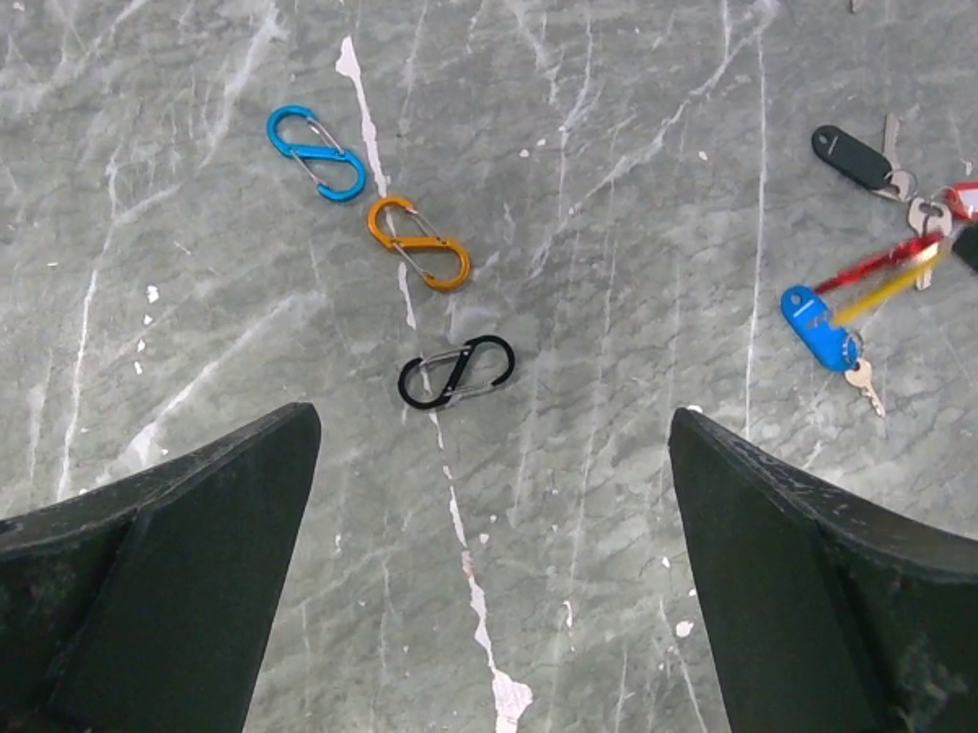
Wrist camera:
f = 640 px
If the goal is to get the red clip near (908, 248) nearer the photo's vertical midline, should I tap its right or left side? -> right
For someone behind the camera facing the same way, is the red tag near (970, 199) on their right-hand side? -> yes
